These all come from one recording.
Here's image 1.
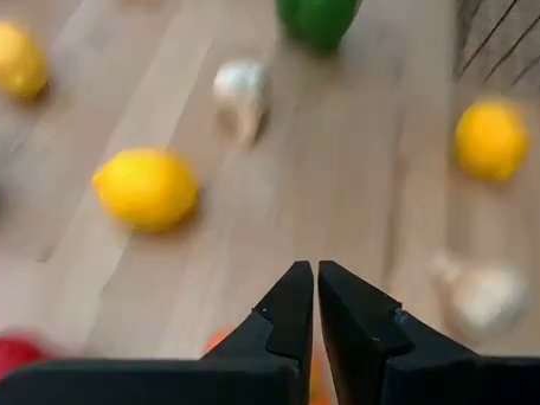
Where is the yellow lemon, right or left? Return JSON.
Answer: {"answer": "left"}
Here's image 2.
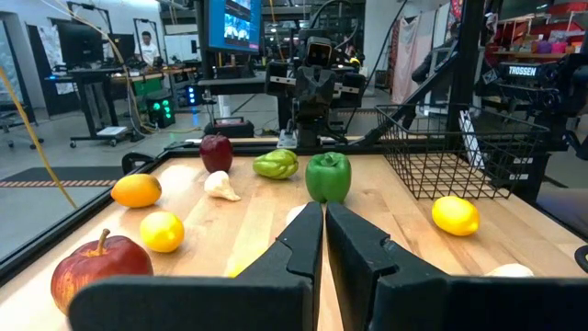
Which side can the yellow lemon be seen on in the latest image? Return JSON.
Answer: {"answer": "left"}
